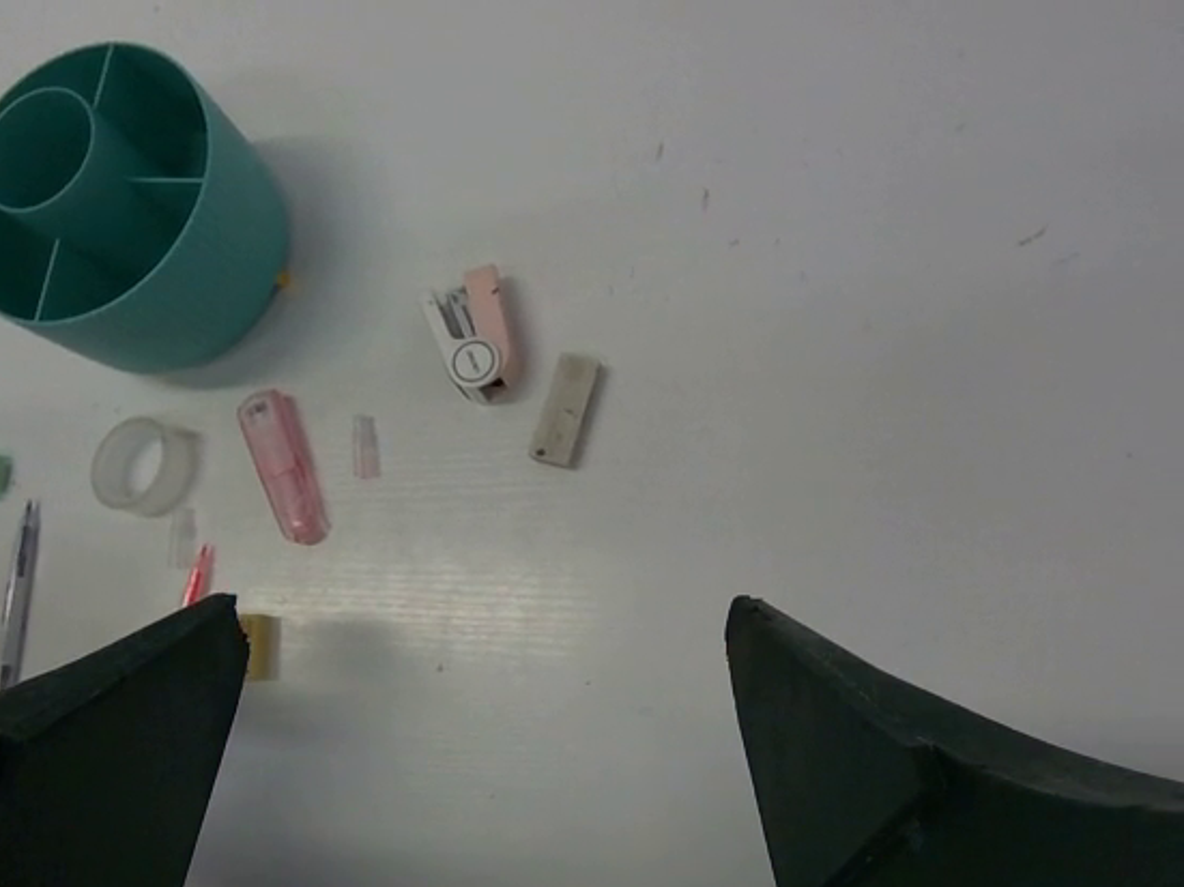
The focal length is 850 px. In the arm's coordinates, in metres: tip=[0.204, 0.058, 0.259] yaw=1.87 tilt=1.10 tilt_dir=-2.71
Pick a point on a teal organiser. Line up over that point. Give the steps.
Teal organiser: at (117, 224)
Where the gripper would land: (648, 662)
Offset right in the image ≈ -0.232 m
Offset up in the image ≈ 0.201 m
Image right, in the arm's axes = (cos(yaw), sin(yaw)) = (cos(1.87), sin(1.87)) = (-0.295, 0.956)
Image up, in the arm's axes = (-sin(yaw), cos(yaw)) = (-0.956, -0.295)
Move = offset right · image right + offset up · image up = -0.232 · (-0.295, 0.956) + 0.201 · (-0.956, -0.295) = (-0.124, -0.281) m
New position = tip + move = (0.204, 0.058) + (-0.124, -0.281) = (0.080, -0.223) m
Length of the move = √((-0.124)² + (-0.281)²) = 0.307 m
Already lined up (within 0.02 m)? 0.307 ≥ 0.02, so no
